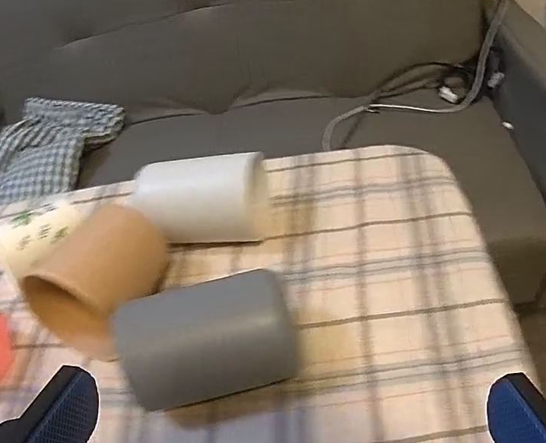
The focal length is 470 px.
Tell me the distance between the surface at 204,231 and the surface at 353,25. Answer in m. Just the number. 0.696
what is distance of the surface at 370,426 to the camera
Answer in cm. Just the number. 25.1
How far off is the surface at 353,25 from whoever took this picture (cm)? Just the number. 88.6
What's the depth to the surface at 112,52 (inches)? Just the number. 37.8
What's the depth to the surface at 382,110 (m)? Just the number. 0.886
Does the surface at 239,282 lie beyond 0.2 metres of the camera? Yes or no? Yes
